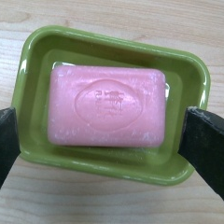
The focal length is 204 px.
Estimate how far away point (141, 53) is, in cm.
13.3
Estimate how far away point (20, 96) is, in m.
0.13
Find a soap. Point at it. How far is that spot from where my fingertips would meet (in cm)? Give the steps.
Where the fingertips would meet: at (104, 123), depth ≈ 11.2 cm
Soap: at (106, 106), depth ≈ 12.3 cm
Ahead = object depth - fingertip depth = 12.3 - 11.2 = 1.1 cm
Right of the fingertips ≈ 0.2 cm
Down from the fingertips ≈ -1.0 cm
Distance = √(ahead² + right² + down²) = √(1.1² + 0.2² + (-1.0)²) = 1.5 cm
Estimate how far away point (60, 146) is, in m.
0.14
